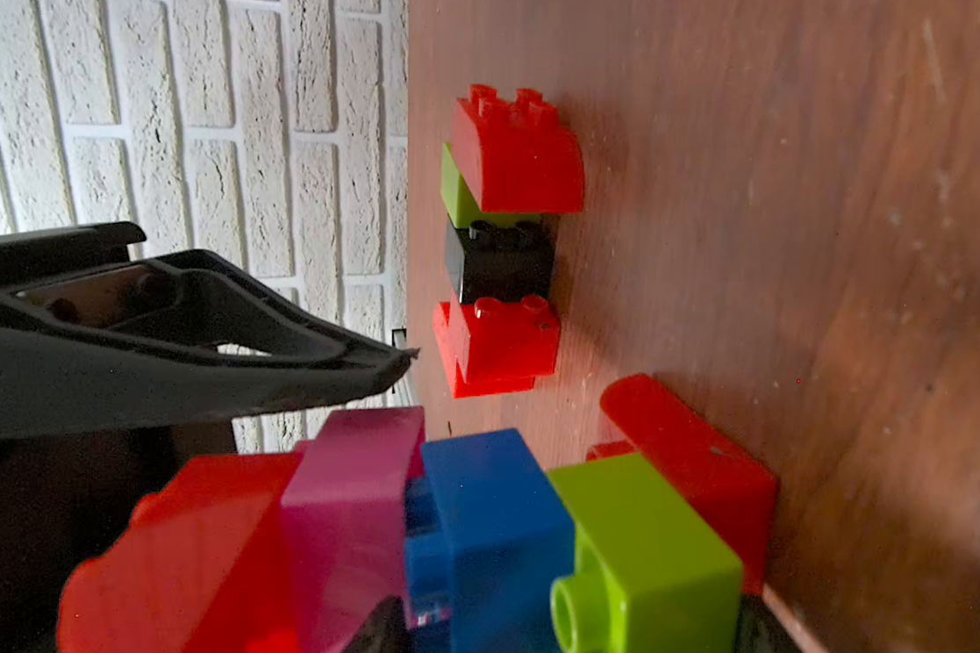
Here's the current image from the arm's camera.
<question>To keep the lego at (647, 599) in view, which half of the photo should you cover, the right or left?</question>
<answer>left</answer>
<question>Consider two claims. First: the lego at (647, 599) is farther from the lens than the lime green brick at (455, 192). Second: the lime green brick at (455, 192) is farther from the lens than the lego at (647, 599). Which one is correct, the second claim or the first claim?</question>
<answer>the second claim</answer>
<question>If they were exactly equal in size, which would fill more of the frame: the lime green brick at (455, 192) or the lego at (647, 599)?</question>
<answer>the lego</answer>
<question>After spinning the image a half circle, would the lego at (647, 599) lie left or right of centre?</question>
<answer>left</answer>
